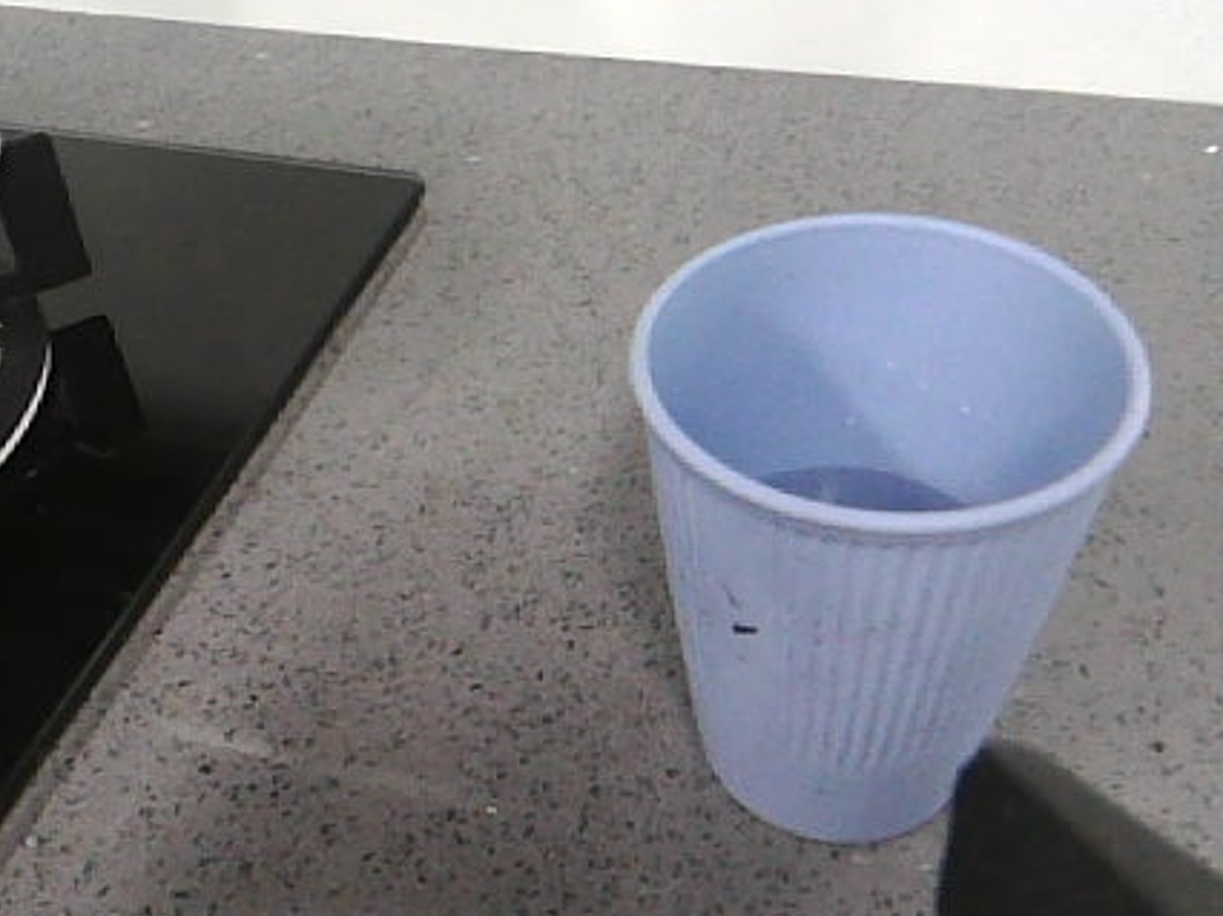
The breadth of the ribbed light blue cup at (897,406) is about 7.7 centimeters.
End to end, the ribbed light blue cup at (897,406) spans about 11.3 centimeters.
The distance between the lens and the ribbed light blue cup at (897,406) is 28.2 centimeters.
